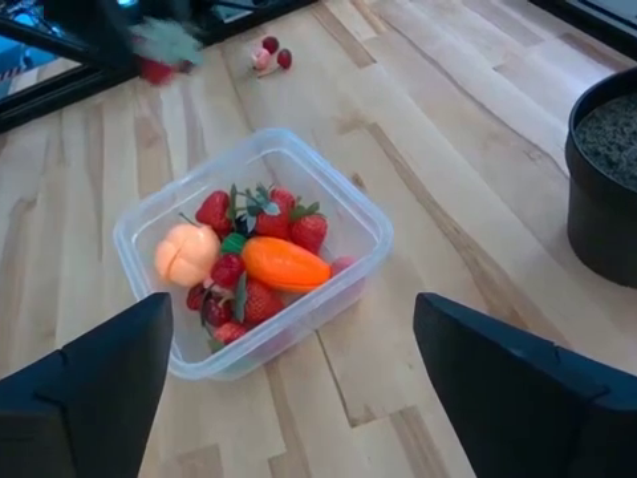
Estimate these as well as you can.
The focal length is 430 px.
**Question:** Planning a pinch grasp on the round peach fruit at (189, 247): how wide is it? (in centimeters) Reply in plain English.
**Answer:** I'd say 5.1cm.

